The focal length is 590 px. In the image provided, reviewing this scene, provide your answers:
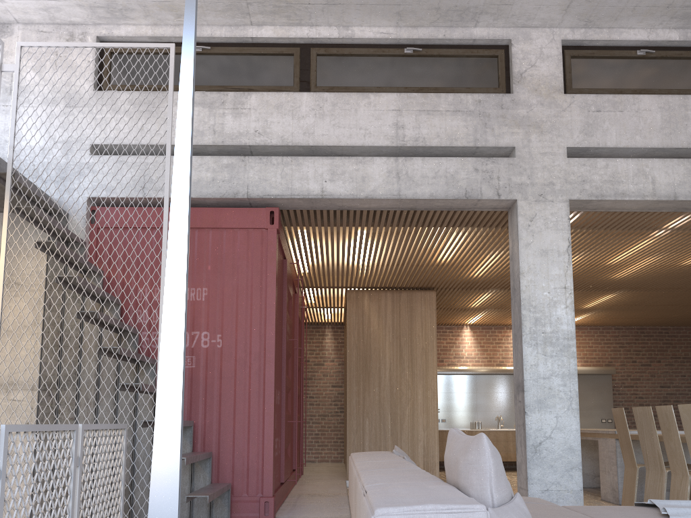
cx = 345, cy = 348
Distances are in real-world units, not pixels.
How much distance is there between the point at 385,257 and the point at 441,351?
6001mm

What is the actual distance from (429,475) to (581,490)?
3740 mm

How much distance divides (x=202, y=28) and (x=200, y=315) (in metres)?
3.01

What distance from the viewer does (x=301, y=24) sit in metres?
6.15

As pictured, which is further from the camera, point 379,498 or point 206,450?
point 206,450

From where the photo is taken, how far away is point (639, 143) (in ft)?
19.9

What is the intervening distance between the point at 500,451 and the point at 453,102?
8.15 metres

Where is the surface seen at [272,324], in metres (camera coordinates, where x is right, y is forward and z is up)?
(-0.73, 5.88, 0.24)

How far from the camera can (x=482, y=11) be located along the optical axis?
5.96 meters

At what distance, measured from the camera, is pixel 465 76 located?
20.5 feet

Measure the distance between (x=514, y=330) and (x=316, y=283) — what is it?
14.0 ft

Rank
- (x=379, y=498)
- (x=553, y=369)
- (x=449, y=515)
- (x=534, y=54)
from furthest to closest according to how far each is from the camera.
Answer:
(x=534, y=54) > (x=553, y=369) > (x=379, y=498) > (x=449, y=515)

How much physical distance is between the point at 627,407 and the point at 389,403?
7063 mm

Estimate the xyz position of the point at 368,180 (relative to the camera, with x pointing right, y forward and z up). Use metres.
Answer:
(0.24, 5.98, 1.69)

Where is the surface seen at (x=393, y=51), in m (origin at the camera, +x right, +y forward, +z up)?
(0.51, 6.23, 3.12)

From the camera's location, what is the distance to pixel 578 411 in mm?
5706

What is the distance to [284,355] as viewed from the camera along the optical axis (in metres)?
6.91

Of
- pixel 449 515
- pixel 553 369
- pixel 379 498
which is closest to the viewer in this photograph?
pixel 449 515

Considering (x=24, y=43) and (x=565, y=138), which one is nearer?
(x=24, y=43)

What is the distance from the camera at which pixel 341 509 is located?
6263 millimetres

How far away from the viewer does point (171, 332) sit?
1905 millimetres

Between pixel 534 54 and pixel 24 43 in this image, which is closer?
pixel 24 43

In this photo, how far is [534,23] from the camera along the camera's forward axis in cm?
613
